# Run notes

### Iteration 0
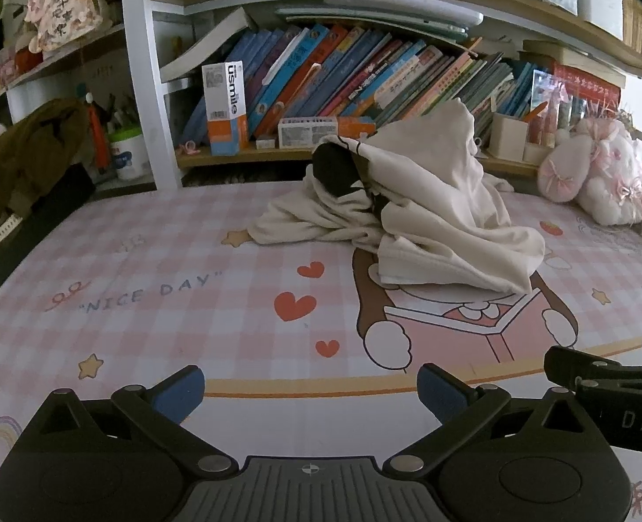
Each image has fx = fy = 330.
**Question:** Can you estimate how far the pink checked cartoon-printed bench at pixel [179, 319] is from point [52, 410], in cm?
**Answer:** About 19.7 centimetres, straight-line.

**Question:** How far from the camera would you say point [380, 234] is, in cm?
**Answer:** It's 32.3 centimetres away.

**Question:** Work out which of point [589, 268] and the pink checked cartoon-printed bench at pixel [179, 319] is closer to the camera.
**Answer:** Looks like the pink checked cartoon-printed bench at pixel [179, 319].


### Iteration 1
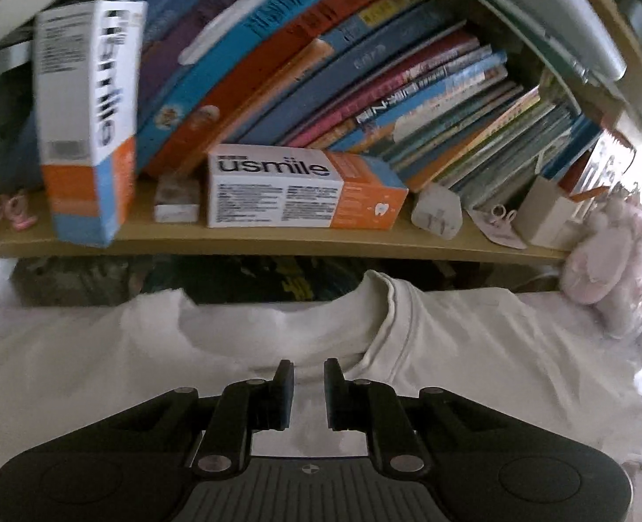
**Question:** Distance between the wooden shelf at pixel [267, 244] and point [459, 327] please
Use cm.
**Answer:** Looks like 16.7 centimetres.


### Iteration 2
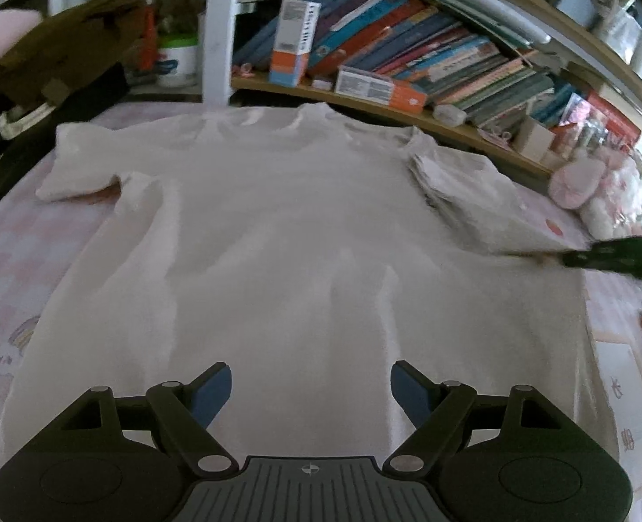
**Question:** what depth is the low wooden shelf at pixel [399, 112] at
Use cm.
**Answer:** About 48.6 centimetres.

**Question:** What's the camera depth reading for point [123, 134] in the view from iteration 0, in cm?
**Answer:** 48.2 centimetres.

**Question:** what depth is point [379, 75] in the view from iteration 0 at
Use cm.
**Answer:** I'd estimate 46.6 centimetres.


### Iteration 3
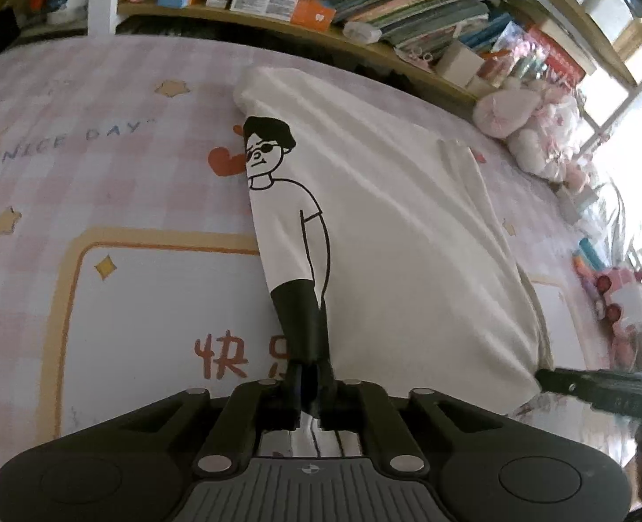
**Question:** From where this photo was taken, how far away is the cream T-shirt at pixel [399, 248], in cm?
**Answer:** 21.5 centimetres.

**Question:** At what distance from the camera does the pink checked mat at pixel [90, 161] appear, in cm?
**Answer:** About 20.2 centimetres from the camera.

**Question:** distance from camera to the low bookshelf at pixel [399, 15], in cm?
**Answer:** Roughly 42.3 centimetres from the viewpoint.


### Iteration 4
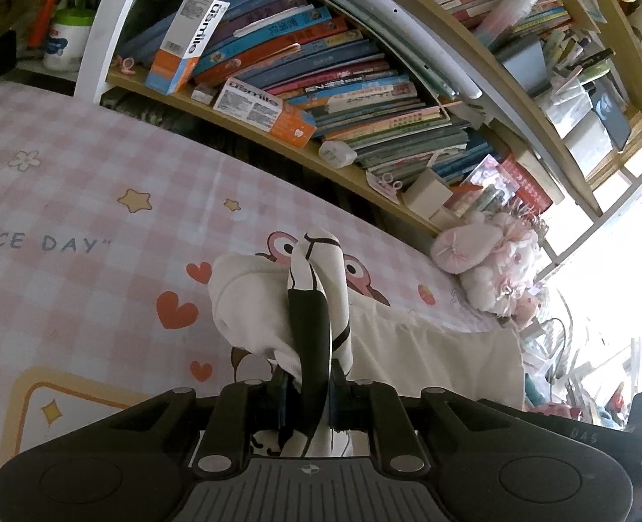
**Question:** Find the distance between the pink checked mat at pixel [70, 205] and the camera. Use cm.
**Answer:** It's about 22.9 centimetres away.

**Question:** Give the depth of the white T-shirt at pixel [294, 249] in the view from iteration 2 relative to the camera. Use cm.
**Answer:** It's roughly 26.8 centimetres from the lens.

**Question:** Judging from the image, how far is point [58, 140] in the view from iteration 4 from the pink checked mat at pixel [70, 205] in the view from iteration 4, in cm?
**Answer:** Around 11.7 centimetres.

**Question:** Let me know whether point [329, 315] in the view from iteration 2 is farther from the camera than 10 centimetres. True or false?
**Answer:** true

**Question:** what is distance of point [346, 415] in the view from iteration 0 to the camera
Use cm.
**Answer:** Point [346, 415] in the view from iteration 0 sits about 17.6 centimetres away.

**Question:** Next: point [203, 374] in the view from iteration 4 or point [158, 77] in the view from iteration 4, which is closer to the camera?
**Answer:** That's point [203, 374] in the view from iteration 4.

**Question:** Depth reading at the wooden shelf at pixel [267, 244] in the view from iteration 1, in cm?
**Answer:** I'd say 23.6 centimetres.

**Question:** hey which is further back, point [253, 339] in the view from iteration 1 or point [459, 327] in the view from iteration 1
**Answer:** Point [459, 327] in the view from iteration 1.

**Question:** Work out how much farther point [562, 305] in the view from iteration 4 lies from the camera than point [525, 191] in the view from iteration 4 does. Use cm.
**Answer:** About 36.3 centimetres.

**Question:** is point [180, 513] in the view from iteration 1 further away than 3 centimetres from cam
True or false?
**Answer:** true

